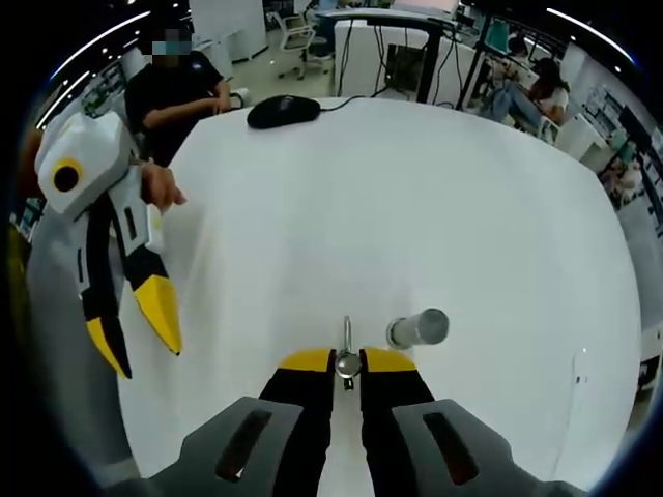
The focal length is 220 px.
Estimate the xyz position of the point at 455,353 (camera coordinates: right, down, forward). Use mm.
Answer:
(95, 83, 151)

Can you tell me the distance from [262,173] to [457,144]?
27.1cm

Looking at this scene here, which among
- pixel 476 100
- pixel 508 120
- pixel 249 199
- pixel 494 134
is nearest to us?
pixel 249 199

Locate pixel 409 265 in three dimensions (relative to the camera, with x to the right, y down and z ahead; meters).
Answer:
(0.060, 0.011, 0.184)

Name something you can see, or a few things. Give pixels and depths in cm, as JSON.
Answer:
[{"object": "thin cotter pin", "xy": [347, 357], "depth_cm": 10.1}]

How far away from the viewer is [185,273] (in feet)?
0.59

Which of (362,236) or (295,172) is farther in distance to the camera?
(295,172)

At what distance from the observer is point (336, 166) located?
0.766 feet

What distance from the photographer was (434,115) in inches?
11.59

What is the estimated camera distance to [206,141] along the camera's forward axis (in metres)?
0.27

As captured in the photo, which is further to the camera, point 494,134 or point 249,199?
point 494,134

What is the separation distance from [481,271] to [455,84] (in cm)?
177.1

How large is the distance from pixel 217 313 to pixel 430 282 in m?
0.19

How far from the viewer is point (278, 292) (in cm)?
17.4

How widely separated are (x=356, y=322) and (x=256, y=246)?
0.11 metres

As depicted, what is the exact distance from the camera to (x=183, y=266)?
18.3 centimetres

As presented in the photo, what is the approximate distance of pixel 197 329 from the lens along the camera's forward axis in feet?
0.52

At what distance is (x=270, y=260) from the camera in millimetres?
186
